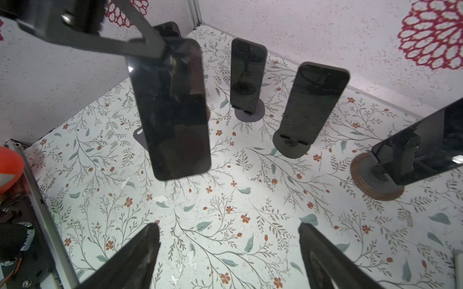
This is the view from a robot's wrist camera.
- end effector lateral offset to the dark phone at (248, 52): 1.5 in right
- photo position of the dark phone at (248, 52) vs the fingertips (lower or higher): Higher
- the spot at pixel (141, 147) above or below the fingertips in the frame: Above
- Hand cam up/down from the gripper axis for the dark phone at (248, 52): Up
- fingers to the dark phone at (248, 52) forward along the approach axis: 10.4 in
